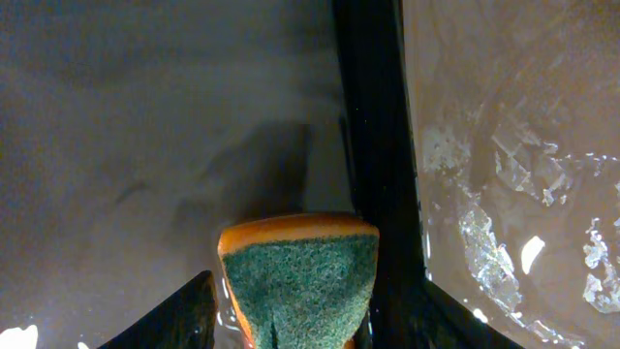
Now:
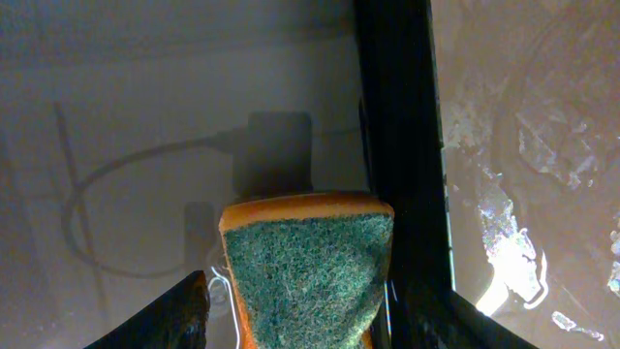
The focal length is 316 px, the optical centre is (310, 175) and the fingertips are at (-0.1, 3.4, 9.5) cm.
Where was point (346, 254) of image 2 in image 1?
[334, 272]
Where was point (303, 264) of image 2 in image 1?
[296, 282]
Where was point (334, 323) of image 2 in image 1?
[324, 337]
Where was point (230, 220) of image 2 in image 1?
[227, 243]
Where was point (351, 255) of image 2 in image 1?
[339, 273]
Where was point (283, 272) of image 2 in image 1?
[278, 289]
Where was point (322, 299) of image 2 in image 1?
[313, 314]
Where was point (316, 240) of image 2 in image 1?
[307, 260]
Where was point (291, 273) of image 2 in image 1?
[285, 290]
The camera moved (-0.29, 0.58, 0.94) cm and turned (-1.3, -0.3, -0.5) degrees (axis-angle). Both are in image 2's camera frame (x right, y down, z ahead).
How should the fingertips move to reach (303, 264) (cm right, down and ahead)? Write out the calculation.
Same point in image 1: (296, 282)
Lens distortion: small
With the camera's turn undone = (296, 282) rotated by (1.3, 0.3, 0.5) degrees = (297, 274)
Shift in y = 274 - 264 = 10 px
Pixels from centre = 274 - 175 = 99 px
Depth = (focal length * move down - pixels from centre * move ahead) / shift = (316 * 0.58 - 99 * 0.94) / 10 = (183.28 - 93.06) / 10 = 90.22 / 10 = 9.0 cm
Right of the camera = (x - centre x) * depth / focal length = (303 - 310) * 9.0 / 316 = -0.2 cm
Down from the camera = (y - centre y) * depth / focal length = (264 - 175) * 9.0 / 316 = 2.5 cm
Offset = (right, down, depth) - fingertips = (-0.2, 2.5, 9.0) - (-0.1, 3.4, 9.5) = (-0.1, -0.9, -0.5) cm
If I closed now, would that point be between the fingertips? yes
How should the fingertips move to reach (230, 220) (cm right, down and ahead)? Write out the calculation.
Same point in image 1: (227, 243)
Lens distortion: small
With the camera's turn undone = (227, 243) rotated by (1.3, 0.3, 0.5) degrees = (229, 235)
Shift in y = 235 - 220 = 15 px
Pixels from centre = 235 - 175 = 60 px
Depth = (focal length * move down - pixels from centre * move ahead) / shift = (316 * 0.58 - 60 * 0.94) / 15 = (183.28 - 56.4) / 15 = 126.88 / 15 = 8.5 cm
Right of the camera = (x - centre x) * depth / focal length = (230 - 310) * 8.5 / 316 = -2.2 cm
Down from the camera = (y - centre y) * depth / focal length = (220 - 175) * 8.5 / 316 = 1.2 cm
Offset = (right, down, depth) - fingertips = (-2.2, 1.2, 8.5) - (-0.1, 3.4, 9.5) = (-2.1, -2.2, -1.0) cm
If I closed now, would that point be between the fingertips? no
